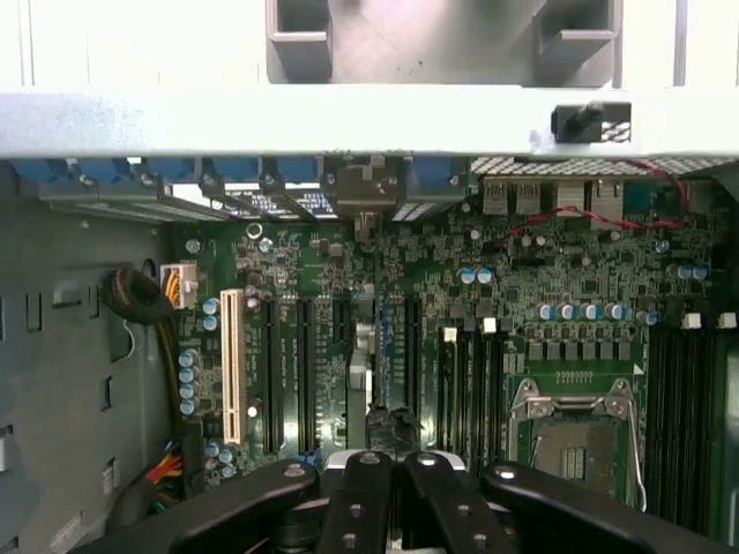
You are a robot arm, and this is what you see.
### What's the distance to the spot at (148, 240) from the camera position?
24.2 centimetres

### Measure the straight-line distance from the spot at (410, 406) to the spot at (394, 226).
10.4 centimetres

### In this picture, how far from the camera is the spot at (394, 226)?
26.0 centimetres

